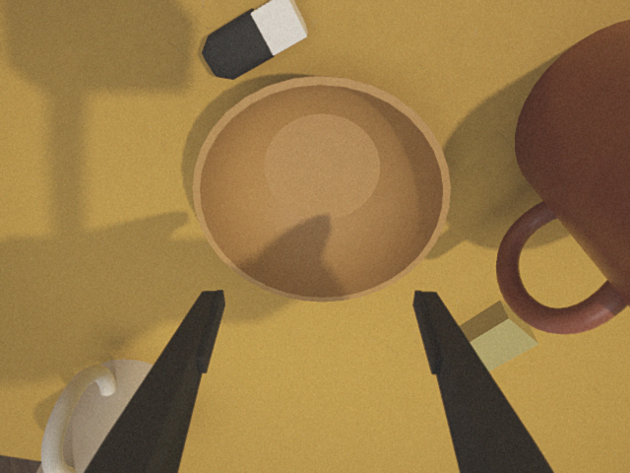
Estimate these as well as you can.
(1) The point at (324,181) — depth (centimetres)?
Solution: That's 21.8 cm.
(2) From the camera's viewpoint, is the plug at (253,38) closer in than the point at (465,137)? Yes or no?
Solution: Yes
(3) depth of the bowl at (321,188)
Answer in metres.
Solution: Approximately 0.220 m.
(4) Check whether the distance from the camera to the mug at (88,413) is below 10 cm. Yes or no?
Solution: No
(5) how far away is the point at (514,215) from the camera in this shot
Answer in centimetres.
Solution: Maybe 23.0 cm.
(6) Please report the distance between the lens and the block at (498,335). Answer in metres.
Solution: 0.259 m.
